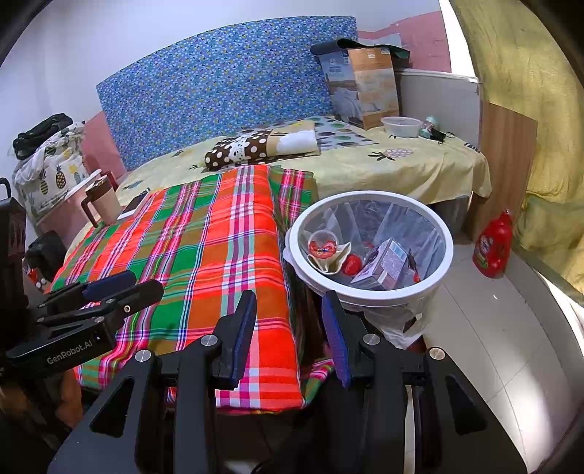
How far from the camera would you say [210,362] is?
2.71 inches

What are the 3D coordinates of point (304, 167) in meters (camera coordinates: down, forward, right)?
(-0.257, 0.739, 0.065)

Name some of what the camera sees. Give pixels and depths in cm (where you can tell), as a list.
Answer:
- round red-and-clear wrapper (322, 244)
- red detergent bottle (493, 246)
- white trash bin (365, 197): 39.3 cm
- small carton (383, 264): 26.1 cm
- phone (133, 211): 51.9 cm
- mug (104, 202): 48.3 cm

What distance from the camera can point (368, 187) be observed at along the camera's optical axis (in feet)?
2.234

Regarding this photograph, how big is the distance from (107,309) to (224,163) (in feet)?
2.871

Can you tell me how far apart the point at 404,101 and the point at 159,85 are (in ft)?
5.315

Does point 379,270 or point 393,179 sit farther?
point 393,179

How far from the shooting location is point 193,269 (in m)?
0.308

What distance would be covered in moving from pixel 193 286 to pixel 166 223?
0.231 meters

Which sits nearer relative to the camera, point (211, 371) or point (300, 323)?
point (211, 371)

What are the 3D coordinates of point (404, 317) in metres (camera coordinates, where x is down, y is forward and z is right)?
(0.096, 0.251, 0.154)

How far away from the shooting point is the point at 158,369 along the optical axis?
0.210 feet

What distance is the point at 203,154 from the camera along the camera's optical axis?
1.182 meters

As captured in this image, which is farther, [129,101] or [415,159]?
[129,101]

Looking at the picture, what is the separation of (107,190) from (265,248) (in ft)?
1.759

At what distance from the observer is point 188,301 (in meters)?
0.258

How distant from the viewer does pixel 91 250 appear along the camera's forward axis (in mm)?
420

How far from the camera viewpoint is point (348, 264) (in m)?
0.305
